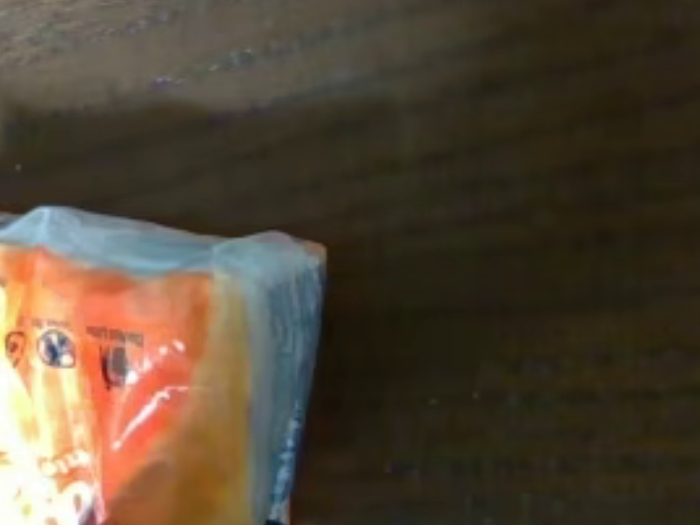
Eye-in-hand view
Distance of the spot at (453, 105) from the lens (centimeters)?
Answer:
9.2
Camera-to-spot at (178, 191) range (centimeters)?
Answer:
10.1
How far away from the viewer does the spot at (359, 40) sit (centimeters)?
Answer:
9.4
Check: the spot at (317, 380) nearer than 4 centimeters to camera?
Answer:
no
